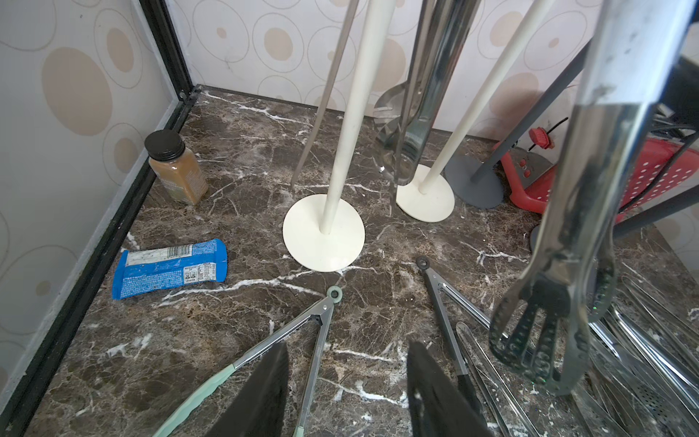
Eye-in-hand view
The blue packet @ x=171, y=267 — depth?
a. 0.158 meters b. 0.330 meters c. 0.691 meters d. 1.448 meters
b.
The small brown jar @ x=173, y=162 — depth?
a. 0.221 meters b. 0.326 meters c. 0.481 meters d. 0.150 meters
b.
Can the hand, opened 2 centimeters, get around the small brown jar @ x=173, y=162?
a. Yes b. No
b.
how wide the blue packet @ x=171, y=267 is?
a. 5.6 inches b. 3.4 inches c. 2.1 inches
c.
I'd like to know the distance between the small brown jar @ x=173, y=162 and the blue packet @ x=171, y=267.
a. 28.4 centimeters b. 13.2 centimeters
b.
